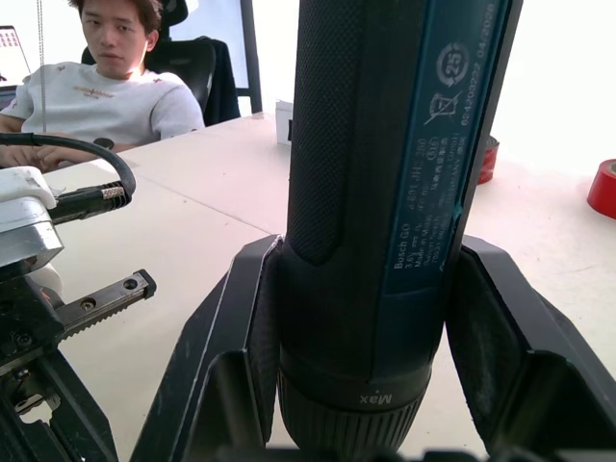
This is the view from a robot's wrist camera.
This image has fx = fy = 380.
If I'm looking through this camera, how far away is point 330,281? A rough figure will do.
71 mm.
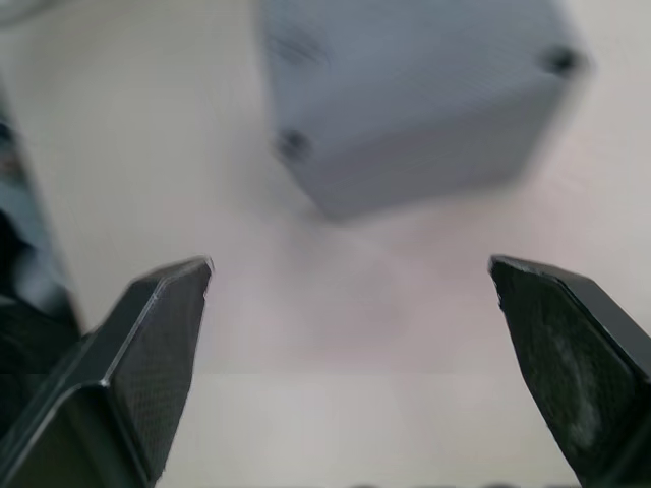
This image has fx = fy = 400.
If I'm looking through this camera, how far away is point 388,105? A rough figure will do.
107 mm.
